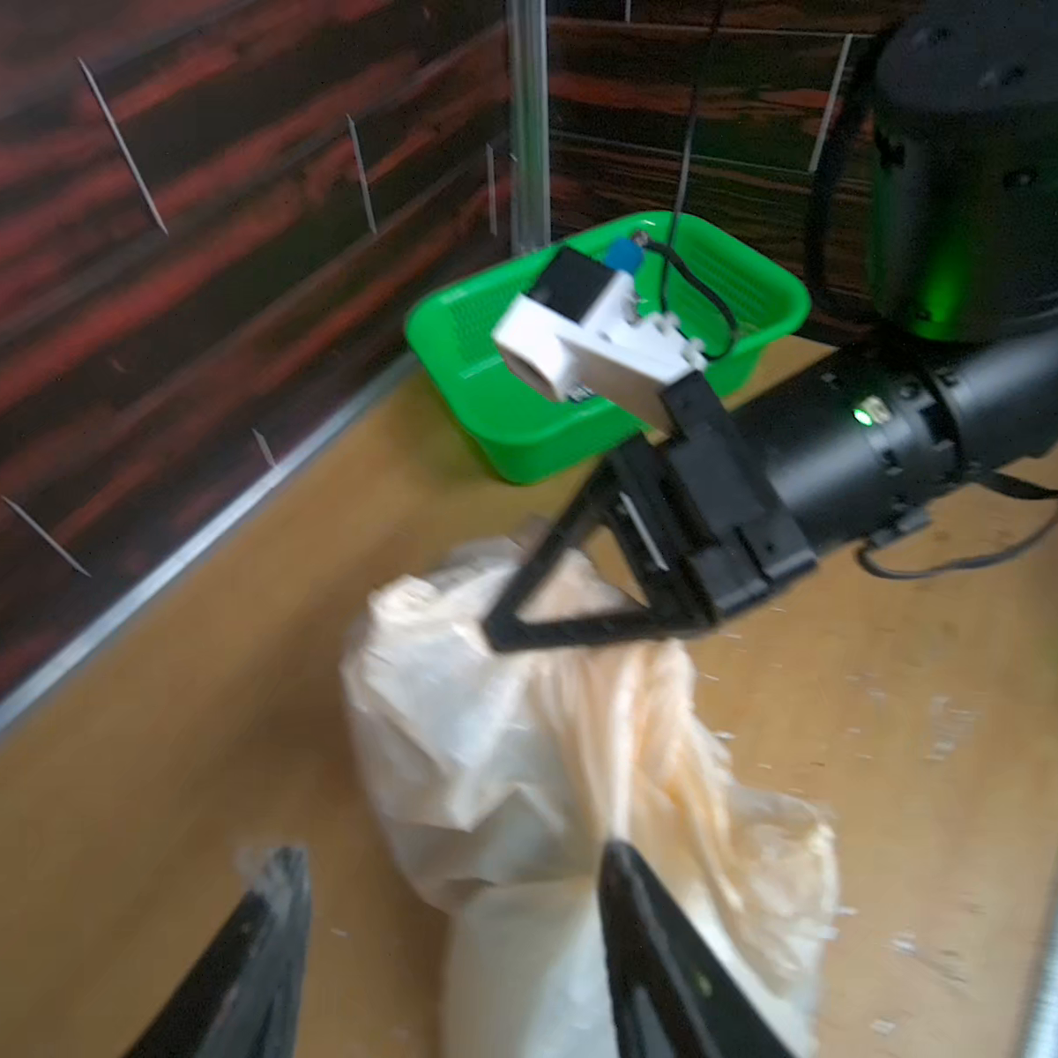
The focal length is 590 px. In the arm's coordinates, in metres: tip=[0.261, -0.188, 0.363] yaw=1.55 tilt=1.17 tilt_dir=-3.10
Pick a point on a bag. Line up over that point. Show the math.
Bag: pixel (531, 755)
Spot straight below the gripper: (535, 1015)
Gap right in the image ≈ 0.015 m
Gap up in the image ≈ 0.057 m
Image right, in the arm's axes = (cos(yaw), sin(yaw)) = (cos(1.55), sin(1.55)) = (0.021, 1.000)
Image up, in the arm's axes = (-sin(yaw), cos(yaw)) = (-1.000, 0.021)
Move = gap right · image right + gap up · image up = 0.015 · (0.021, 1.000) + 0.057 · (-1.000, 0.021) = (-0.057, 0.016) m
Goal = tip + move = (0.261, -0.188) + (-0.057, 0.016) = (0.204, -0.172) m
Distance to move = √((-0.057)² + 0.016²) = 0.059 m
Lined up already (within 0.02 m)? 0.059 ≥ 0.02, so no
